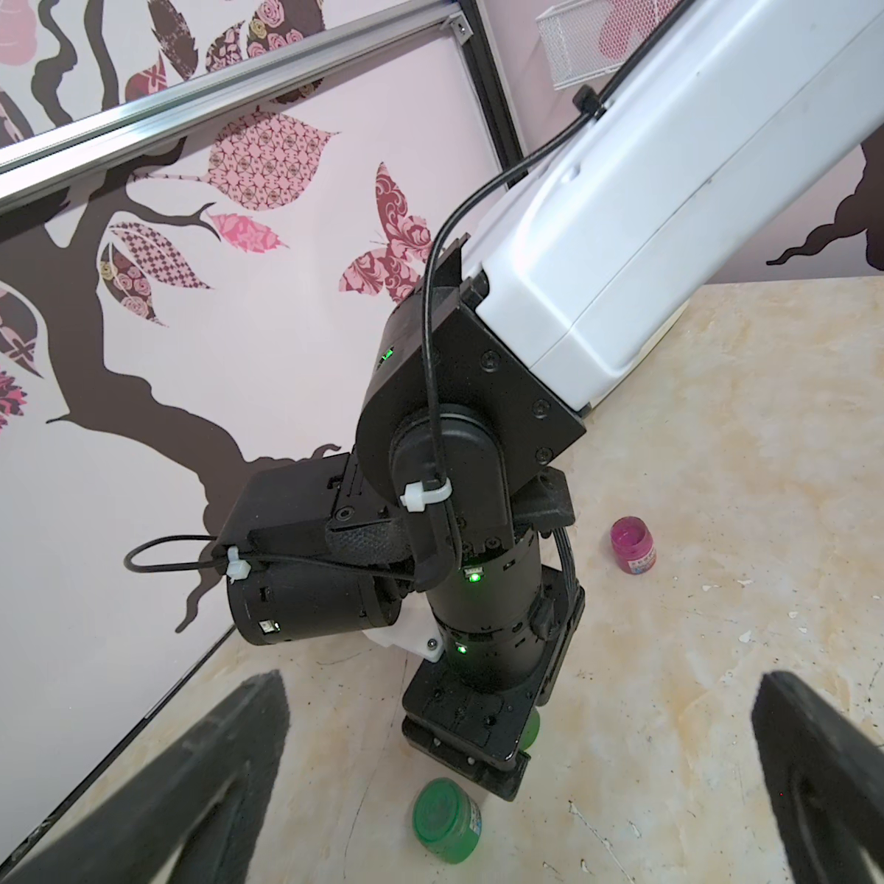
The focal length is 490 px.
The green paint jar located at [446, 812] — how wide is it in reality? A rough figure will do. about 44 mm
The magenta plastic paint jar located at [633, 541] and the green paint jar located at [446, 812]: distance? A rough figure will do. about 221 mm
